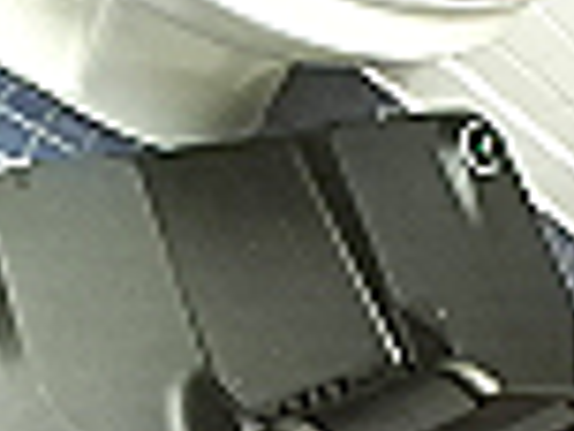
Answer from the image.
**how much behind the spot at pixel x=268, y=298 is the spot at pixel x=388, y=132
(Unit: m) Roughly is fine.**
That's about 0.10 m.

